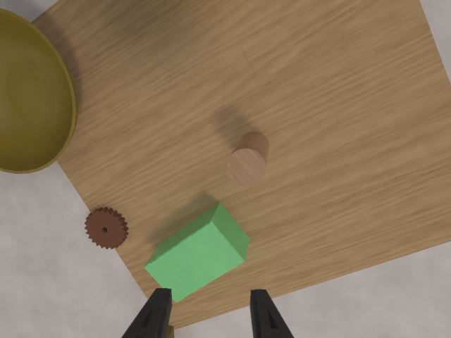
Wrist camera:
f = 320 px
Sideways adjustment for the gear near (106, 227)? 5.1 inches left
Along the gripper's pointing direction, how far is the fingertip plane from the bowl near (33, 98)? About 10.0 inches
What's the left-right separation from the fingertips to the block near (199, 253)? 0.7 inches left
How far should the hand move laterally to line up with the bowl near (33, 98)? 7.7 inches left
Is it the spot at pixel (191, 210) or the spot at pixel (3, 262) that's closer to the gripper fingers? The spot at pixel (191, 210)
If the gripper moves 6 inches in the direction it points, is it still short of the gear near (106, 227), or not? Yes
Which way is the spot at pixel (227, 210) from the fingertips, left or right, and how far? 0.4 inches right
